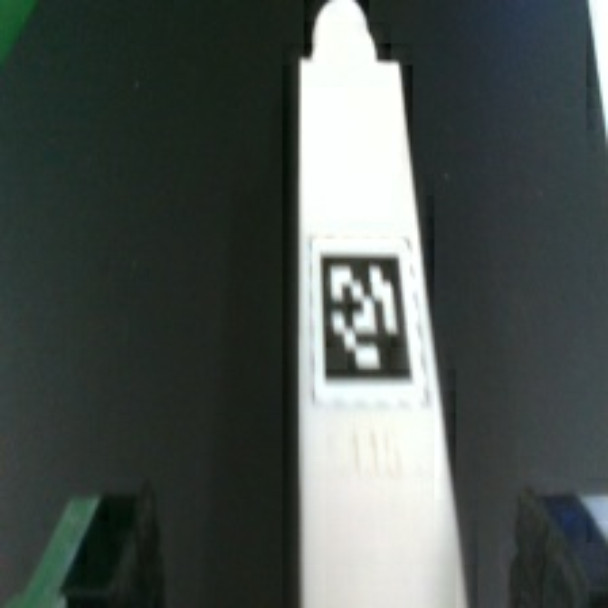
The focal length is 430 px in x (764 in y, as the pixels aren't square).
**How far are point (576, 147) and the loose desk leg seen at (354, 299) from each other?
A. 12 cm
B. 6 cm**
A

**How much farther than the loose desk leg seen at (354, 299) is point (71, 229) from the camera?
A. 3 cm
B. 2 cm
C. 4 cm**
C

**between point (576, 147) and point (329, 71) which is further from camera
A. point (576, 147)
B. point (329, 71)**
A

